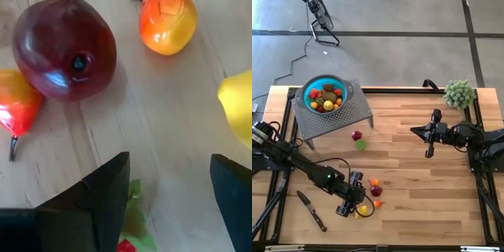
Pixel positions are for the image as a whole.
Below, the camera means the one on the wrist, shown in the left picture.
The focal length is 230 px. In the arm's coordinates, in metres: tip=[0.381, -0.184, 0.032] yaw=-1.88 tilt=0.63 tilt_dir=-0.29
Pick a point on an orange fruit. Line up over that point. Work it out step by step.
Orange fruit: pixel (168, 25)
Where the gripper would land: (168, 170)
Error right in the picture ≈ 0.000 m
Error up in the picture ≈ 0.067 m
Picture right, in the arm's axes = (cos(yaw), sin(yaw)) = (cos(-1.88), sin(-1.88)) = (-0.304, -0.953)
Picture up, in the arm's axes = (-sin(yaw), cos(yaw)) = (0.953, -0.304)
Move = error right × picture right + error up × picture up = 0.000 × (-0.304, -0.953) + 0.067 × (0.953, -0.304) = (0.064, -0.020) m
New position = tip + move = (0.381, -0.184) + (0.064, -0.020) = (0.445, -0.204) m
Distance to move = √(0.064² + (-0.020)²) = 0.067 m
Already lined up (within 0.02 m)? 0.067 ≥ 0.02, so no
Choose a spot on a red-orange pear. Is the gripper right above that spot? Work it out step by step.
Red-orange pear: pixel (7, 98)
Where the gripper would land: (168, 170)
Error right in the picture ≈ -0.080 m
Error up in the picture ≈ 0.032 m
Picture right, in the arm's axes = (cos(yaw), sin(yaw)) = (cos(-1.88), sin(-1.88)) = (-0.304, -0.953)
Picture up, in the arm's axes = (-sin(yaw), cos(yaw)) = (0.953, -0.304)
Move = error right × picture right + error up × picture up = -0.080 × (-0.304, -0.953) + 0.032 × (0.953, -0.304) = (0.055, 0.067) m
New position = tip + move = (0.381, -0.184) + (0.055, 0.067) = (0.436, -0.117) m
Distance to move = √(0.055² + 0.067²) = 0.087 m
Lined up (within 0.02 m)? 0.087 ≥ 0.02, so no
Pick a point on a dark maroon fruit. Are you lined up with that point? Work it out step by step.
Dark maroon fruit: pixel (64, 48)
Where the gripper would land: (168, 170)
Error right in the picture ≈ -0.045 m
Error up in the picture ≈ 0.045 m
Picture right, in the arm's axes = (cos(yaw), sin(yaw)) = (cos(-1.88), sin(-1.88)) = (-0.304, -0.953)
Picture up, in the arm's axes = (-sin(yaw), cos(yaw)) = (0.953, -0.304)
Move = error right × picture right + error up × picture up = -0.045 × (-0.304, -0.953) + 0.045 × (0.953, -0.304) = (0.057, 0.029) m
New position = tip + move = (0.381, -0.184) + (0.057, 0.029) = (0.438, -0.155) m
Distance to move = √(0.057² + 0.029²) = 0.064 m
Lined up (within 0.02 m)? 0.064 ≥ 0.02, so no
